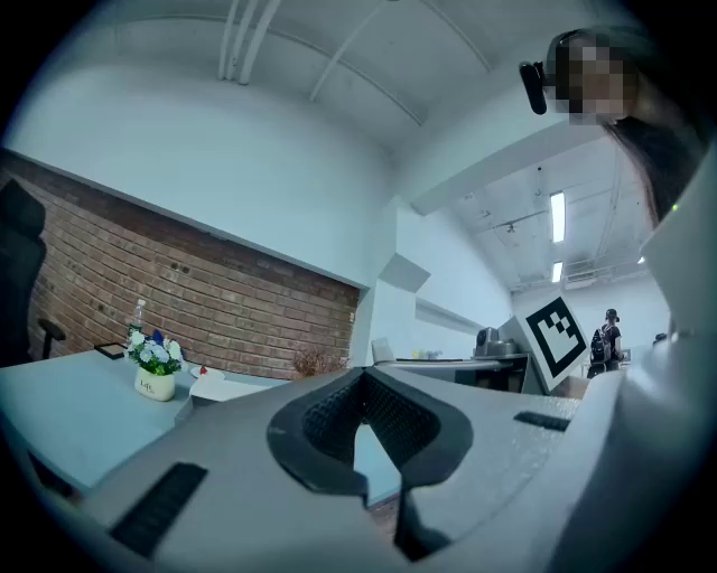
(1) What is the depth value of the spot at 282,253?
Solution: About 86cm.
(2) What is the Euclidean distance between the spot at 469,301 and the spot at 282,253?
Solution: roughly 231cm
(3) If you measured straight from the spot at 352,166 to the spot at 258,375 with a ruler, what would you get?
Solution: Roughly 169cm in a straight line.
